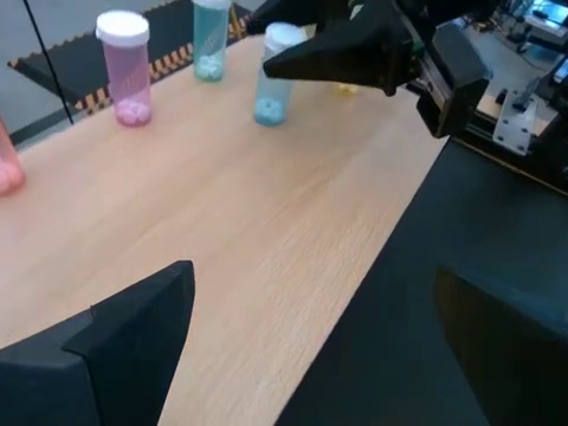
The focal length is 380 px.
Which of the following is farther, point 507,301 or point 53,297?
point 53,297

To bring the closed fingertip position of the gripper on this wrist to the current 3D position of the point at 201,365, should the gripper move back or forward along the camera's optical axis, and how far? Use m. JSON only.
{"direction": "forward", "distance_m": 0.048}

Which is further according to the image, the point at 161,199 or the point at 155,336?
the point at 161,199

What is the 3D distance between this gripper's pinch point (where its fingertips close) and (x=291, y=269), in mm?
89

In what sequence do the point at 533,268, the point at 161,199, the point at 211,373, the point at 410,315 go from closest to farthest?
1. the point at 211,373
2. the point at 161,199
3. the point at 410,315
4. the point at 533,268

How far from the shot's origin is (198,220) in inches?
8.10

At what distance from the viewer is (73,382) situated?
56 mm

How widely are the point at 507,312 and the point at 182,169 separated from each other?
189mm

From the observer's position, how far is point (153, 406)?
81 mm

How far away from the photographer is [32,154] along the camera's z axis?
0.212 m

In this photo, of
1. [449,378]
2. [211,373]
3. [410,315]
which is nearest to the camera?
[211,373]

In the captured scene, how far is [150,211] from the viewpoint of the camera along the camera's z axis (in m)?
0.203

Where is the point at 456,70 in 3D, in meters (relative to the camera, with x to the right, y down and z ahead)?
(0.080, -0.066, 0.179)

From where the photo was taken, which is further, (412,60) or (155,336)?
(412,60)

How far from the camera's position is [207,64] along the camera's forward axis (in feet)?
0.931

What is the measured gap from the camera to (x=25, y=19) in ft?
6.868

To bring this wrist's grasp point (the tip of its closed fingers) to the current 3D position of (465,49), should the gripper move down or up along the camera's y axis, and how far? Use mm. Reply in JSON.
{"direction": "up", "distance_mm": 98}

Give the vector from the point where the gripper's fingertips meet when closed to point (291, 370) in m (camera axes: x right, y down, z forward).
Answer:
(-0.005, 0.048, 0.055)

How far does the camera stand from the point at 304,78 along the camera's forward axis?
23.6 centimetres

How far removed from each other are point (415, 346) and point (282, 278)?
213mm

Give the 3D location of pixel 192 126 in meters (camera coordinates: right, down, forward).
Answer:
(-0.061, -0.058, 0.255)

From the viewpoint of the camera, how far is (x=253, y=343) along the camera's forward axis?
0.168 m

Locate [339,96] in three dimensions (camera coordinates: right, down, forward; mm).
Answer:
(44, -94, 311)

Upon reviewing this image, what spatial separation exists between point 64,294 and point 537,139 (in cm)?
61.9

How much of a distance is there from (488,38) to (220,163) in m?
3.721

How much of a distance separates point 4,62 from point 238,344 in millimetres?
2275

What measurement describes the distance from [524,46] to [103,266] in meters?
3.980
